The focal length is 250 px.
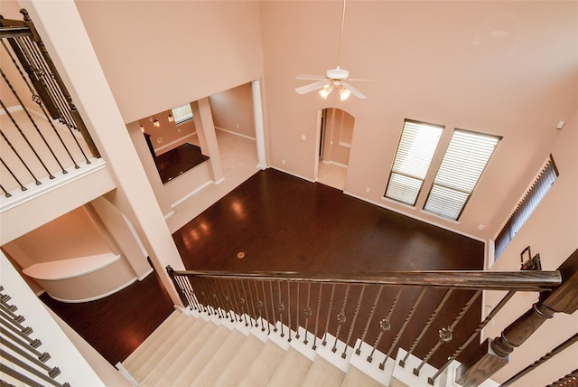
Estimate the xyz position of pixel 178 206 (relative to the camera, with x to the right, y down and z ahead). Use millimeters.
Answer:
(-3181, 377, 7301)

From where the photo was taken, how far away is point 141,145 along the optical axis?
561 cm

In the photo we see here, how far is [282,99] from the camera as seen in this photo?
7.32m

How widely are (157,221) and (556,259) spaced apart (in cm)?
495

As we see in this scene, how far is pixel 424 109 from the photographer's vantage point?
17.5ft

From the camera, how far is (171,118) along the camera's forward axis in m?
9.55

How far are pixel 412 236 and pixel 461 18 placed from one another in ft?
14.4

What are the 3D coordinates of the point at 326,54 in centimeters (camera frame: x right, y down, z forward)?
(87, -322, 589)

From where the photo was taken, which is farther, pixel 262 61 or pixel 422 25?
pixel 262 61

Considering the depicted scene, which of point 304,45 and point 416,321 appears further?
point 304,45

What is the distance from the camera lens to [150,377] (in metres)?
3.28

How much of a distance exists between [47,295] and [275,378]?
5.60 m

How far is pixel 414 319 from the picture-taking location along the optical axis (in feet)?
14.5

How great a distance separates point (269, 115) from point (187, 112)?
4.89 metres

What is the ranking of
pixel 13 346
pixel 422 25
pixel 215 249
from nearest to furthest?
1. pixel 13 346
2. pixel 422 25
3. pixel 215 249

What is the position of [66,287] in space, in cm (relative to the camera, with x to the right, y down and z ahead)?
(-416, 175, 475)

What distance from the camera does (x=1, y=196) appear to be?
2.44 m

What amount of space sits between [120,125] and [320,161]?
7184 millimetres

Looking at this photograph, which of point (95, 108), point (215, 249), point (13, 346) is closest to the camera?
point (13, 346)

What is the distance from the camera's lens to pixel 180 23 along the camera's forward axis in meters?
4.84

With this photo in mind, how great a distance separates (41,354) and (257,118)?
24.4 feet

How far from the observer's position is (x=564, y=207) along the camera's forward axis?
9.91 ft

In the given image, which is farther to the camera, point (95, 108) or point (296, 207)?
point (296, 207)
